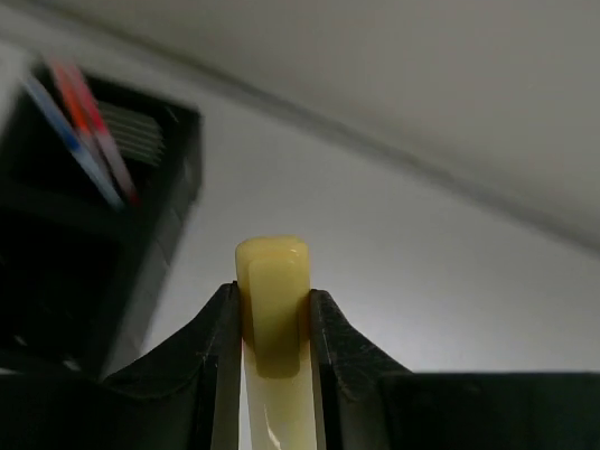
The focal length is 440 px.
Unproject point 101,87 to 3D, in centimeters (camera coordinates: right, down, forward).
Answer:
(-13.0, -9.0, 29.0)

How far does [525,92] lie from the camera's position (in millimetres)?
361

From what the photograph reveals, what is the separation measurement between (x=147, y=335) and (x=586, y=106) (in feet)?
1.323

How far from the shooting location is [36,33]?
1.400 feet

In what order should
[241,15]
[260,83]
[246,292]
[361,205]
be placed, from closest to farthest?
1. [246,292]
2. [241,15]
3. [361,205]
4. [260,83]

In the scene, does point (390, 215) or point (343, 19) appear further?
point (390, 215)

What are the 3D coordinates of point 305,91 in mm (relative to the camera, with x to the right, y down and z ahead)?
(5, -137, 459)

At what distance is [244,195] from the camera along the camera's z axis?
0.419m

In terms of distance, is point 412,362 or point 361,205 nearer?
point 412,362

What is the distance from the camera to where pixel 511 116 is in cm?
39.0

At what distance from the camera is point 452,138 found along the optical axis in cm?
44.3

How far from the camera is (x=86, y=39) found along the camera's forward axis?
1.434ft

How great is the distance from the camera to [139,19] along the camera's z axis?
44.9 cm

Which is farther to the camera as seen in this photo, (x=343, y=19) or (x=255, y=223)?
(x=255, y=223)

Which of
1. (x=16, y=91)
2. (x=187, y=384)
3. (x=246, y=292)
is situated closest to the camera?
(x=187, y=384)

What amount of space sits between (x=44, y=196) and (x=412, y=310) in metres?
0.321

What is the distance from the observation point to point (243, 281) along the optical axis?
0.133 m

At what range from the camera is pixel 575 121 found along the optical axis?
0.369 meters

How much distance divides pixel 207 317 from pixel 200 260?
0.288 metres

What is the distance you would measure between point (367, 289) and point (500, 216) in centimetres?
17.7

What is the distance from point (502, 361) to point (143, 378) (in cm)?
42.8

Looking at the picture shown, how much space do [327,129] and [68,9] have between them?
0.296 meters

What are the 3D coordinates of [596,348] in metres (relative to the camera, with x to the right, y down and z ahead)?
(0.309, 0.129, 0.446)
